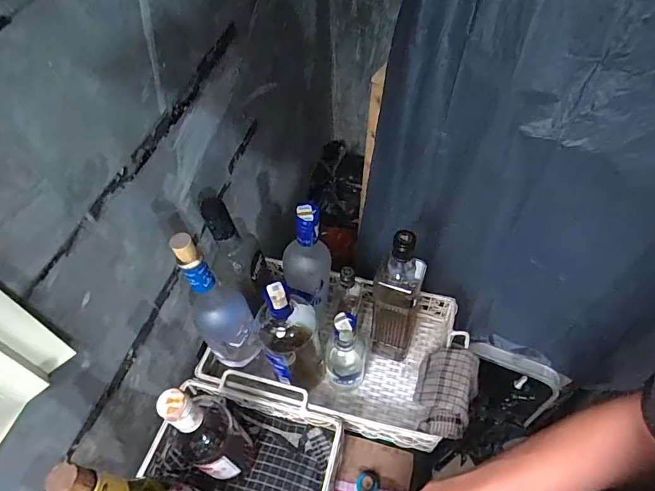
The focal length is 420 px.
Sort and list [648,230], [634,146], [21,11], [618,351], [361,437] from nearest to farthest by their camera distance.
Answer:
[21,11] < [634,146] < [648,230] < [361,437] < [618,351]

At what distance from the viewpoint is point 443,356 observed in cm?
65.2

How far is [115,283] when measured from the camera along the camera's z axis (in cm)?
48.3

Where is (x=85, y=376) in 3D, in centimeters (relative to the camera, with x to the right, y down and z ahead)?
(-25.9, 14.1, 46.8)

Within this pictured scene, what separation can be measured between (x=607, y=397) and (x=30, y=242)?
1.00m

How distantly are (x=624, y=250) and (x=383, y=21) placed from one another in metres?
0.73

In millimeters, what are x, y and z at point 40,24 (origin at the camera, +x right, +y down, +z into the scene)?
(-223, -172, 340)

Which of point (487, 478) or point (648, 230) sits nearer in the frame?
point (487, 478)

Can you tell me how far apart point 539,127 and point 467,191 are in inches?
5.31

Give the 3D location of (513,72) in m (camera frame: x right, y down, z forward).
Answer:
(0.236, -0.218, 0.524)

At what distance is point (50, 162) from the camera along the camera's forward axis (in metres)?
0.38

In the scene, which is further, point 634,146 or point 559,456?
point 634,146

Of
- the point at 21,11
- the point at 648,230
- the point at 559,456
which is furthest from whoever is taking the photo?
the point at 648,230

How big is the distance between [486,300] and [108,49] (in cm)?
73.1

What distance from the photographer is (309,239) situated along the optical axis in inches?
22.30

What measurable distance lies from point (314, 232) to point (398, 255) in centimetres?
11.7

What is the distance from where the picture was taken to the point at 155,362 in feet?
1.96

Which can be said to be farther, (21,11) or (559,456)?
(559,456)

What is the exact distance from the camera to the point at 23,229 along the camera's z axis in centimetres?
36.1

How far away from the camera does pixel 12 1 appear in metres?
0.32

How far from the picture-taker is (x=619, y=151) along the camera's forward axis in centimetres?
52.0

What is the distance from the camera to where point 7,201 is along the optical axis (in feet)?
1.13

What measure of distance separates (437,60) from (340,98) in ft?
2.16
